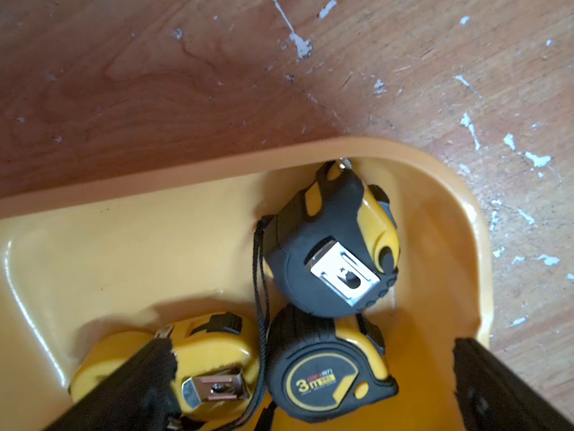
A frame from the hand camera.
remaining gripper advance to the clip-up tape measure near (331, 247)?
The clip-up tape measure near (331, 247) is 0.038 meters ahead.
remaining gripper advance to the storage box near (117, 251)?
The storage box near (117, 251) is 0.068 meters ahead.
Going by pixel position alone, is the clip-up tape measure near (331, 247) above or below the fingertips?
The clip-up tape measure near (331, 247) appears above the fingertips in the photo.
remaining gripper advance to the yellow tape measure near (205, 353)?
The yellow tape measure near (205, 353) is 0.038 meters ahead.
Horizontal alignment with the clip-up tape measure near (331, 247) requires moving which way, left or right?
Easy: right.
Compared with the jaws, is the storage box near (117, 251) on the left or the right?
Easy: left.
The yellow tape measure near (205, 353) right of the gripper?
Nope
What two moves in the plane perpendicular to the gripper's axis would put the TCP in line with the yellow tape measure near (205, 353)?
The alignment correction needed for the yellow tape measure near (205, 353) in gripper coordinates is 0.055 meters to the left and 0.055 meters down.
